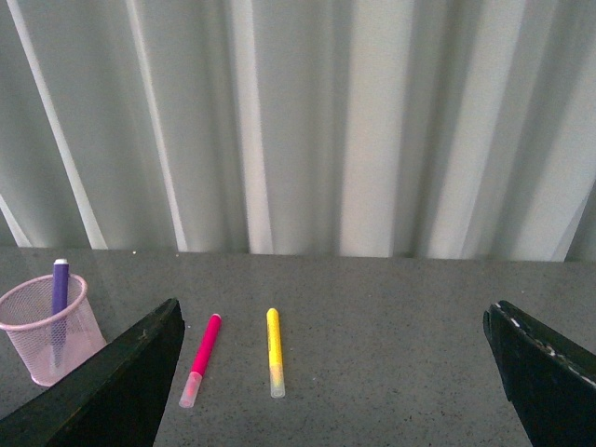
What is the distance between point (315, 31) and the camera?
517 millimetres

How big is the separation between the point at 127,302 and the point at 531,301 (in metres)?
0.601

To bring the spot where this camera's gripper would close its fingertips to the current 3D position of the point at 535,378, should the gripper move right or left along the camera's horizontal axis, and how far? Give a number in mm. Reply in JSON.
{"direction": "right", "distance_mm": 44}

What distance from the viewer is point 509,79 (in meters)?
0.496

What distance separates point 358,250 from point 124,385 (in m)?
0.612

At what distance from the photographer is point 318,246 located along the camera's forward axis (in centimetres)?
70.3

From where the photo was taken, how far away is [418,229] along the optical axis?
678mm

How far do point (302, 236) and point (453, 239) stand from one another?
0.262 m

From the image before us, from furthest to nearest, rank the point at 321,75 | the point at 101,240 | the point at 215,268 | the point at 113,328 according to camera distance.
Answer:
1. the point at 101,240
2. the point at 215,268
3. the point at 321,75
4. the point at 113,328

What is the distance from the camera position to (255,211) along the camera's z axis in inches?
24.73

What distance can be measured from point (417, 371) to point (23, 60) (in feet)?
2.317

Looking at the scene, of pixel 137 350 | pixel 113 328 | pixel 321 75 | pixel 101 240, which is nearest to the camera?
pixel 137 350

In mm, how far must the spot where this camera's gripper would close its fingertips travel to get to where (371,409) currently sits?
343

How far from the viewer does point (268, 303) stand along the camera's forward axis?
54.6cm

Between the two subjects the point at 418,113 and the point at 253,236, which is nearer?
the point at 418,113

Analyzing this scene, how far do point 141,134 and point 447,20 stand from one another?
19.81 inches

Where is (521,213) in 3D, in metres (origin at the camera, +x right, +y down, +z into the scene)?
(0.385, -0.025, 0.638)

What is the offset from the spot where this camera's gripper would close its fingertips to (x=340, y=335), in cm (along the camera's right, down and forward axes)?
(4.7, 11.8, 38.4)

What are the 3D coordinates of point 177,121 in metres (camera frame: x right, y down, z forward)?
(-0.182, -0.160, 0.556)

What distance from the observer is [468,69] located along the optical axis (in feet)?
1.662

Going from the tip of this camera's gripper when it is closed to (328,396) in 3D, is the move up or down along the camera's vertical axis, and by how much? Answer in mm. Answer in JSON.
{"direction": "down", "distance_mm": 162}

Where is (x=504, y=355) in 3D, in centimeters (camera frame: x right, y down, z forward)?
(5.1, 3.1, 9.1)

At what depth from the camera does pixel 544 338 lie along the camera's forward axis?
3.13 inches

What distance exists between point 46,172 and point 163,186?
224 millimetres

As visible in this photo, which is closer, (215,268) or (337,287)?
(337,287)

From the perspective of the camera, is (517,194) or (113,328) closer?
(113,328)

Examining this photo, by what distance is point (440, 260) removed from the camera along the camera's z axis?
0.637m
